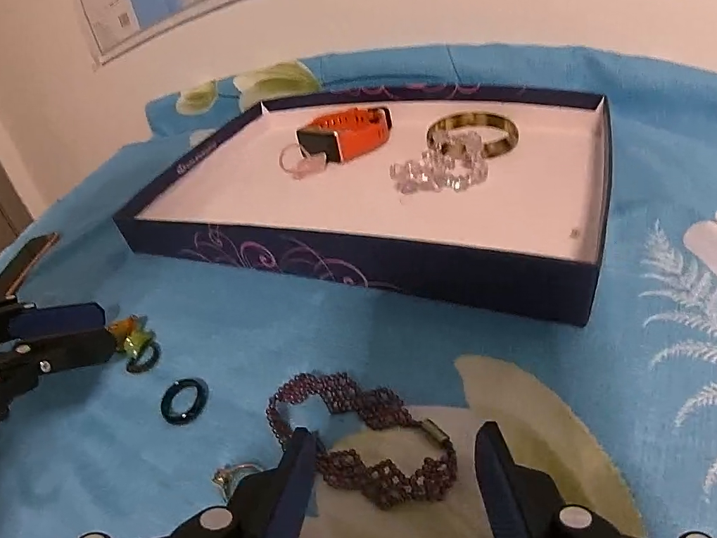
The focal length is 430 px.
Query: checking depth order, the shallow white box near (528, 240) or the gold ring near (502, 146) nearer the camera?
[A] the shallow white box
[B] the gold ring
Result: A
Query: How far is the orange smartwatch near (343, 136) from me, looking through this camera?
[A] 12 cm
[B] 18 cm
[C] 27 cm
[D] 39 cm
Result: C
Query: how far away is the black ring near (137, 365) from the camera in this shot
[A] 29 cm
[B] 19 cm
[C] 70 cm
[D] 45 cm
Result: B
